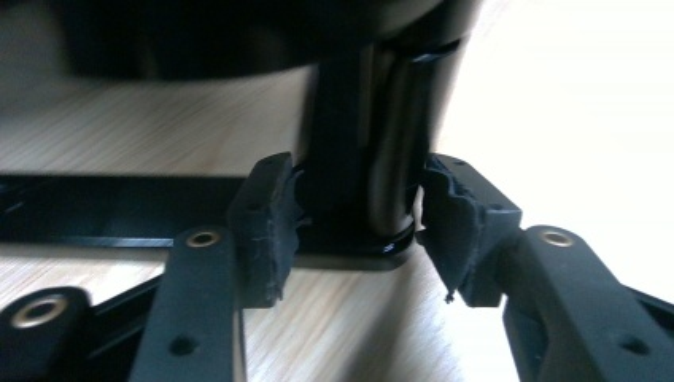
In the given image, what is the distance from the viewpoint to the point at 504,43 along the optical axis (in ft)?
0.57

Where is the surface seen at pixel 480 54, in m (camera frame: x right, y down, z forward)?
(0.071, -0.068, 0.170)

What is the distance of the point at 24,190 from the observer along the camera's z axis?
128 mm

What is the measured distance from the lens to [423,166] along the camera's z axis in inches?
3.41

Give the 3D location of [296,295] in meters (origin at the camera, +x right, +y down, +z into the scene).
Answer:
(-0.013, 0.033, 0.110)

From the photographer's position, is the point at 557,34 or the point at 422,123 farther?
the point at 557,34

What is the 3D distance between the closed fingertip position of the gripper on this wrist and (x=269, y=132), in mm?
60

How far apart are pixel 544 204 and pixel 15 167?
209 millimetres

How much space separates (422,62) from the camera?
0.202ft

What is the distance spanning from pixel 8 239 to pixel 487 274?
0.15 meters

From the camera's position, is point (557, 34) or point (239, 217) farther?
point (557, 34)

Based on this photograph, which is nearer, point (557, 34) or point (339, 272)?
point (339, 272)

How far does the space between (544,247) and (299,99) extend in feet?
0.40

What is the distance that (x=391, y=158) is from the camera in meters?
0.08

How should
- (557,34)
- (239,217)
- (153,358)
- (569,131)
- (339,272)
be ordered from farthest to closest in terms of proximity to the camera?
(557,34) > (569,131) > (339,272) > (239,217) > (153,358)

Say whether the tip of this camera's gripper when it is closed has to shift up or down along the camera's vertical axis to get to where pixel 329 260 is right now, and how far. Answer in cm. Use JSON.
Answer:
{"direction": "down", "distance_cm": 2.0}

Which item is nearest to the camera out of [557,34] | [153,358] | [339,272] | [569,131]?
[153,358]

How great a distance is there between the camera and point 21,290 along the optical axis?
113 mm

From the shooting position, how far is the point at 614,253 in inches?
4.50

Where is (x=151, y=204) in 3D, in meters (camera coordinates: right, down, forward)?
(-0.061, 0.004, 0.113)

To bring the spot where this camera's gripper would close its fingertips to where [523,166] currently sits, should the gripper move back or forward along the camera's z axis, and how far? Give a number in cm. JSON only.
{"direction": "forward", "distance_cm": 2.3}

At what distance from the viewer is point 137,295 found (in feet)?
0.20

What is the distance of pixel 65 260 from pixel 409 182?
119mm

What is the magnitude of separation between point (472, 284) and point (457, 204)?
0.02 m

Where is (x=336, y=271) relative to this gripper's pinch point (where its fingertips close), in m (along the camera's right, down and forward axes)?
(-0.010, 0.024, 0.002)

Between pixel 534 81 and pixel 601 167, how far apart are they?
5.0cm

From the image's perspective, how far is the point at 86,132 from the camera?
15.1 centimetres
